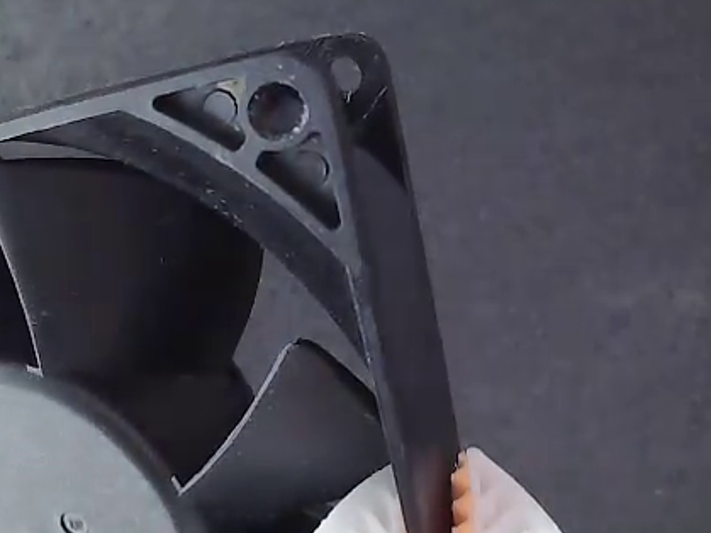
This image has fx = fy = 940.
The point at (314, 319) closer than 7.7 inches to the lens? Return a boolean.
False
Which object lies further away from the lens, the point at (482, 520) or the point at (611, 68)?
The point at (611, 68)
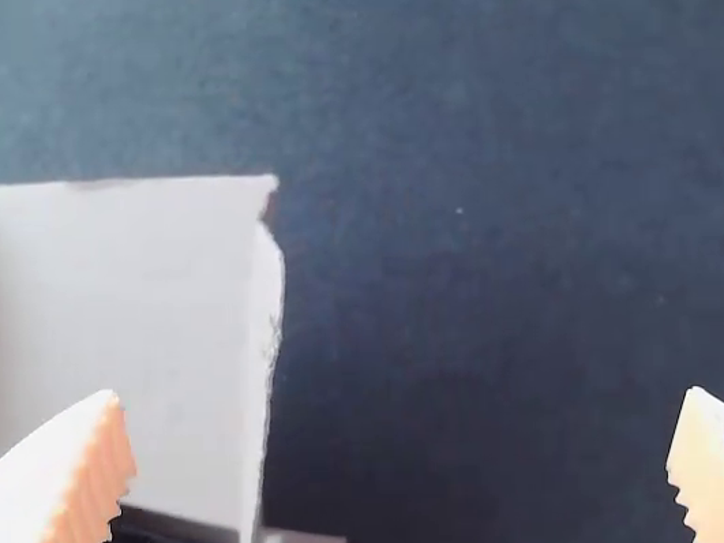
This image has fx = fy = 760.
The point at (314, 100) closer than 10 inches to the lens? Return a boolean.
False
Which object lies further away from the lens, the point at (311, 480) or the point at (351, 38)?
The point at (351, 38)
